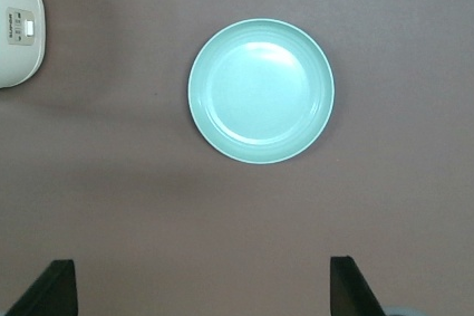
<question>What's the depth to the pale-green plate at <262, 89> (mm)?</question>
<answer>about 598 millimeters</answer>
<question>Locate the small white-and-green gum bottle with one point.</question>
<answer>small white-and-green gum bottle not found</answer>
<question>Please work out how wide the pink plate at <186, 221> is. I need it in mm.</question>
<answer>not in view</answer>
